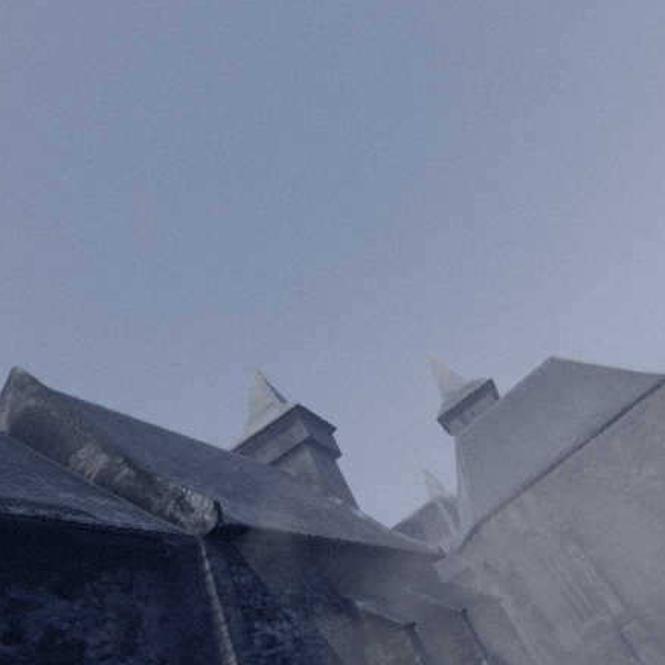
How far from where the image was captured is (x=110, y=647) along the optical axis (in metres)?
6.50

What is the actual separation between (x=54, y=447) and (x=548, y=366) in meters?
22.1

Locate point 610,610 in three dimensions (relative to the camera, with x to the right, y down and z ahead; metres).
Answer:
(9.80, 9.70, 17.62)

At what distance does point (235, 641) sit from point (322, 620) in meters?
2.84

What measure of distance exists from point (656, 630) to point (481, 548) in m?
6.69

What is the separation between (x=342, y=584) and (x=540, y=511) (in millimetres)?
12788

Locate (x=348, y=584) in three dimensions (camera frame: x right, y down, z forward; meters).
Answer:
(0.41, 5.72, 11.69)

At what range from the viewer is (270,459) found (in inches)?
898

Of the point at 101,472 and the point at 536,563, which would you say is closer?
the point at 101,472

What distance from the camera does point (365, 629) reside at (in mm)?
10450

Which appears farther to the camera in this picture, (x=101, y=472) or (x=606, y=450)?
(x=606, y=450)

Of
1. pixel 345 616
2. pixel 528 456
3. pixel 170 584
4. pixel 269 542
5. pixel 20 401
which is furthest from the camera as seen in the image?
pixel 528 456

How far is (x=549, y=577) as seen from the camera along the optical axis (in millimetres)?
20263

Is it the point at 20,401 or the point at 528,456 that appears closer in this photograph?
the point at 20,401

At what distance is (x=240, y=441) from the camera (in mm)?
23799

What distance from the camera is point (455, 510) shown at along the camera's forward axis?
3008 cm

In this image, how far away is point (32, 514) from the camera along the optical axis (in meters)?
5.99

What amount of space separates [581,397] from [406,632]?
51.6ft

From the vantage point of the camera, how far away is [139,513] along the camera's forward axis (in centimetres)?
851

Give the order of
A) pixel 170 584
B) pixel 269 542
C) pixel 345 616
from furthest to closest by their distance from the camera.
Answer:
pixel 345 616 → pixel 269 542 → pixel 170 584

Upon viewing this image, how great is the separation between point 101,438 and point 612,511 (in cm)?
1871

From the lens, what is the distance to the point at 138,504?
902 centimetres

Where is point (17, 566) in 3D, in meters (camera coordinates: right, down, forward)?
(-3.64, 2.70, 6.11)
